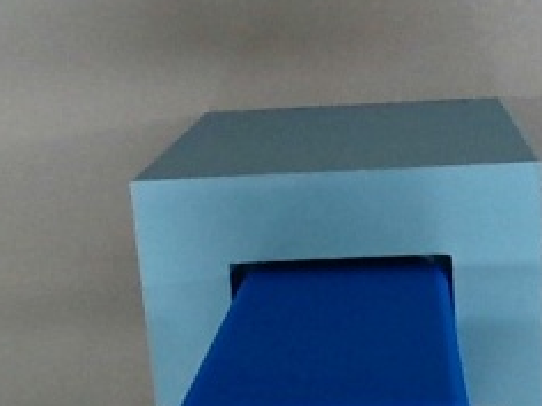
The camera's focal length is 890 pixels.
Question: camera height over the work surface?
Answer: Approx. 26.4 cm.

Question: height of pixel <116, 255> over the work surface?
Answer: Approx. 0.0 cm.

